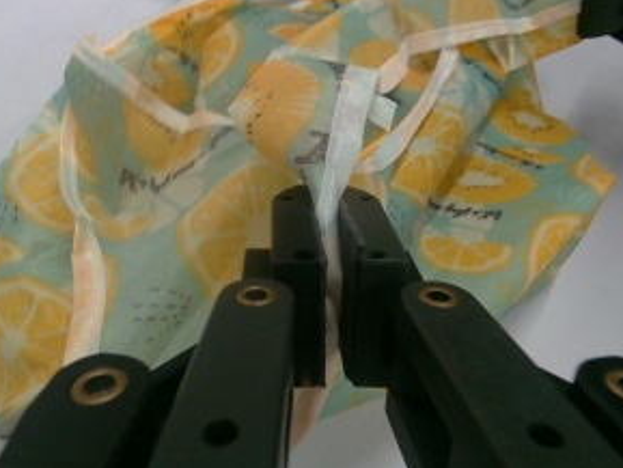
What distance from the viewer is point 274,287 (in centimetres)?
8.0

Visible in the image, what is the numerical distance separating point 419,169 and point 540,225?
66 mm

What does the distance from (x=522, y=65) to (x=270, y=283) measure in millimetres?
211

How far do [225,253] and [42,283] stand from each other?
0.219 ft

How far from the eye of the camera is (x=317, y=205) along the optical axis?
11.3 centimetres

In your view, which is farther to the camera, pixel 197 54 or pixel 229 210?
pixel 197 54

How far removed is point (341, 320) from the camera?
0.10 metres

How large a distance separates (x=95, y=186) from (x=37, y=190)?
0.02 m

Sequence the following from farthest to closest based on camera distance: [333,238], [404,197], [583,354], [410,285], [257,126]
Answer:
[583,354] > [404,197] > [257,126] > [333,238] > [410,285]

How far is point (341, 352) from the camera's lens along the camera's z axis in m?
0.09

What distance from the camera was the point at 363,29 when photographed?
0.19 m

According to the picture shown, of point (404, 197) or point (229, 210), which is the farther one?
point (404, 197)

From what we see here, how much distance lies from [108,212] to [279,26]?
106mm

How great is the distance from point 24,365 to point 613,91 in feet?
1.54

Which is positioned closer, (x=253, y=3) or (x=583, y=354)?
(x=253, y=3)

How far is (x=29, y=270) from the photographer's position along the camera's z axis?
15.8 centimetres

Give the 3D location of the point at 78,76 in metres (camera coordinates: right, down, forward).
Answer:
(-0.093, -0.063, 0.183)

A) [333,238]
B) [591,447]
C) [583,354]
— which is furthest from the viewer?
[583,354]

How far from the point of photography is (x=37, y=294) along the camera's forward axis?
0.15 m

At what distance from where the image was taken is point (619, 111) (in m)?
0.40

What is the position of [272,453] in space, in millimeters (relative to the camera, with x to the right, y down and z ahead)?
(-4, 23, 49)

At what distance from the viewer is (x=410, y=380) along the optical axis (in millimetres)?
78

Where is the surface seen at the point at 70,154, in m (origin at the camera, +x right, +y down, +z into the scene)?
(-0.097, -0.032, 0.183)
